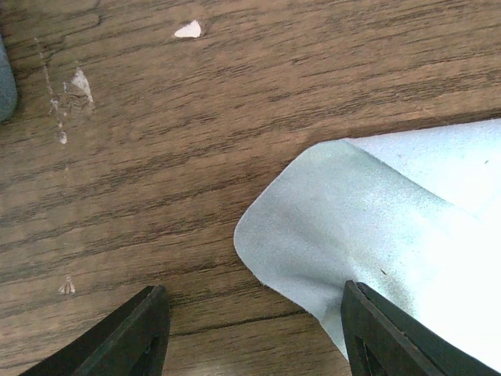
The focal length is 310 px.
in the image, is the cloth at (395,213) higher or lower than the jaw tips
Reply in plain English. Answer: In the image, the cloth at (395,213) appears higher than the jaw tips.
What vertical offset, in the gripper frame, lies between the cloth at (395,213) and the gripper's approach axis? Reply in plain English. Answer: In the gripper's frame, the cloth at (395,213)'s up/down displacement from the approach line is 3 centimetres up.
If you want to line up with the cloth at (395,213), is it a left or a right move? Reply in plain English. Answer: To grasp the cloth at (395,213), the jaws have to slide right.
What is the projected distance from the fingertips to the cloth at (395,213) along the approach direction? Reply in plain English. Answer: The approach-axis offset between the TCP and the cloth at (395,213) is 1 centimetre.
